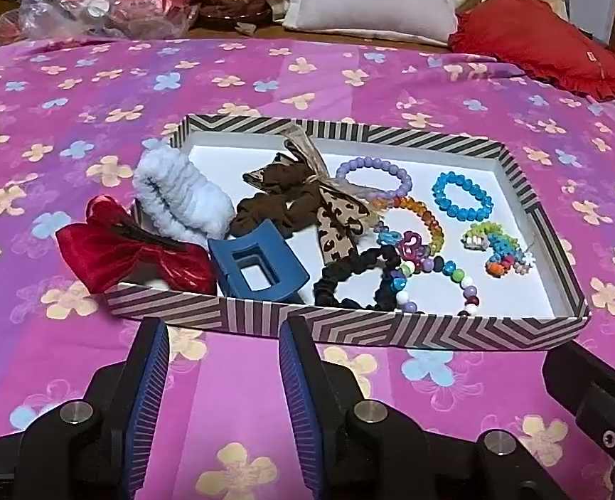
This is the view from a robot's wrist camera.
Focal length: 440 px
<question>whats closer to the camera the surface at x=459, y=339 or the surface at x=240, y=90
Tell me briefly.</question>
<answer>That's the surface at x=459, y=339.</answer>
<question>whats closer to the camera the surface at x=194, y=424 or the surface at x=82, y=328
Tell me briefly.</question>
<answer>That's the surface at x=194, y=424.</answer>
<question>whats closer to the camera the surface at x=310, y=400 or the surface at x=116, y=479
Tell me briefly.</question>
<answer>That's the surface at x=116, y=479.</answer>
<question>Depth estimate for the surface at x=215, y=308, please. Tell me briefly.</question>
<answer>Somewhere near 25.1 centimetres.</answer>
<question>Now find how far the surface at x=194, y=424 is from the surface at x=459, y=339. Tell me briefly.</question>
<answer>The distance is about 16.8 centimetres.</answer>
